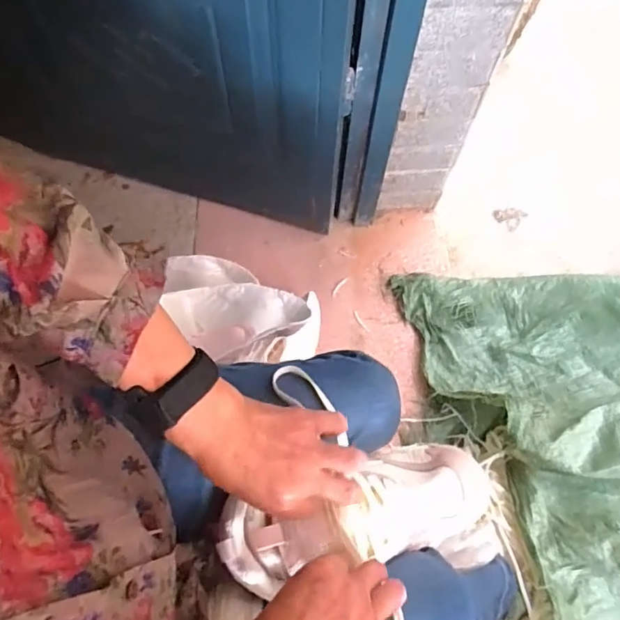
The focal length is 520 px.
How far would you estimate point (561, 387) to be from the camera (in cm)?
86.5

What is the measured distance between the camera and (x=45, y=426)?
0.332 meters

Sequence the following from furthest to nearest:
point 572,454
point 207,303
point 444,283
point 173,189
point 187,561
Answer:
point 173,189 > point 444,283 > point 572,454 > point 207,303 > point 187,561

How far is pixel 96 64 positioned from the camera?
0.797 metres

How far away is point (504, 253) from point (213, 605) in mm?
912

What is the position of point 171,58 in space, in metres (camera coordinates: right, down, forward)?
(-0.208, -0.376, 0.772)

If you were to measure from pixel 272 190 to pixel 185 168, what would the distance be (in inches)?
7.16

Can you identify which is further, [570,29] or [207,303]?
[570,29]

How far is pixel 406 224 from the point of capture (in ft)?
3.520

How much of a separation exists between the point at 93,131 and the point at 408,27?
61.1cm

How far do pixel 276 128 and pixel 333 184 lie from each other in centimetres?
14.2

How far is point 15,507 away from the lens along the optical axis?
0.881 ft

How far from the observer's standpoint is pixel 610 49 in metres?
1.613

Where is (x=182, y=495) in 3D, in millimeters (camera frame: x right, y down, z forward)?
(-108, 158, 439)

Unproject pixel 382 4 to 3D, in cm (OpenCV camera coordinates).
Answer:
(8.8, -37.1, 62.7)

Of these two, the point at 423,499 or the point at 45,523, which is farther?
the point at 423,499

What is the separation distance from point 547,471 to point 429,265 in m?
0.431

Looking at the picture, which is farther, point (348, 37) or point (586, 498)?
point (586, 498)

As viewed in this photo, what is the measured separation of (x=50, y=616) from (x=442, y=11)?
731mm

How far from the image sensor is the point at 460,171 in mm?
1133

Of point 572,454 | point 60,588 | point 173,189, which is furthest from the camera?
point 173,189

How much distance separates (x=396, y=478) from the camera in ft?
1.482

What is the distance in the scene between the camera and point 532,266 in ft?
3.600
